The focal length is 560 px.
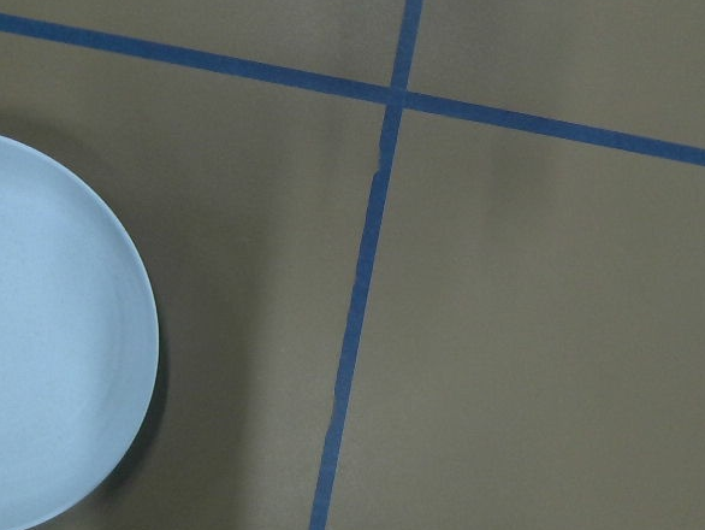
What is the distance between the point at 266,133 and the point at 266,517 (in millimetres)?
233

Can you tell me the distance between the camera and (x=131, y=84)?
32.7 cm

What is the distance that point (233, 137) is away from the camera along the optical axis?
329 mm

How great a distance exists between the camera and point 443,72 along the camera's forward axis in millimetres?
330

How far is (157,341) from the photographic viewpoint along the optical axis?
1.028ft

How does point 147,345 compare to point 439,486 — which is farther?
point 439,486

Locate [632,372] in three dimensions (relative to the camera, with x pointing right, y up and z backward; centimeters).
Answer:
(17.4, -6.7, -34.1)

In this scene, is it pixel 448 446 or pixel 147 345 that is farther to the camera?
pixel 448 446

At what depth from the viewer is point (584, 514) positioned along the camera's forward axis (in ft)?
1.132

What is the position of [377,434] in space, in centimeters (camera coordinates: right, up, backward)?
(1.5, -10.4, -34.0)

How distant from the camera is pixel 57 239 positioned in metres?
0.325

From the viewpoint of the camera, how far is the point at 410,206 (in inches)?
13.12

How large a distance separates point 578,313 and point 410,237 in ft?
0.373

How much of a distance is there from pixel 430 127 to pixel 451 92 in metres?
0.024

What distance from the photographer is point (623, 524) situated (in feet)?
1.135

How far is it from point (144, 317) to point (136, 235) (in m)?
0.050

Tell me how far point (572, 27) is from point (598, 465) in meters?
0.269

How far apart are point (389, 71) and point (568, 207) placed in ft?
0.443

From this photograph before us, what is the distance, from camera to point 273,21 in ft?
1.071

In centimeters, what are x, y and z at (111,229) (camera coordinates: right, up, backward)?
(-13.3, 1.9, -30.9)
